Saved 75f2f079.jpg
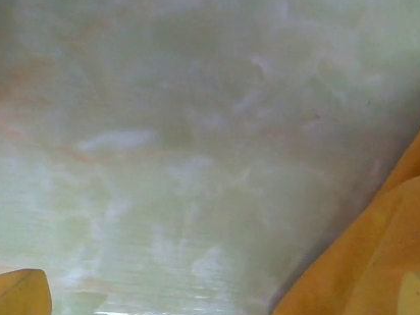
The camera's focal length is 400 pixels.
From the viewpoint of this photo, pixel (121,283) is 15.9 centimetres away.
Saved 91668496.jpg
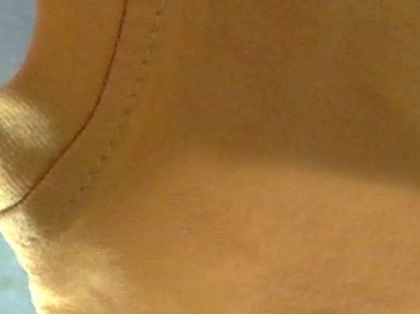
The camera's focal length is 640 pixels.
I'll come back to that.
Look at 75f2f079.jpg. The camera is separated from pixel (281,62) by 16.1 centimetres.
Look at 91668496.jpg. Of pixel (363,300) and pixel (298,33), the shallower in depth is pixel (298,33).
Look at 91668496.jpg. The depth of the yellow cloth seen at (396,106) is 11.3 centimetres.
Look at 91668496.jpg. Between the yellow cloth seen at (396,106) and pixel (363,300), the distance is 4.1 centimetres.
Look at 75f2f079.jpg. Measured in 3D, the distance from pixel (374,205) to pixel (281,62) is 7.0 centimetres.
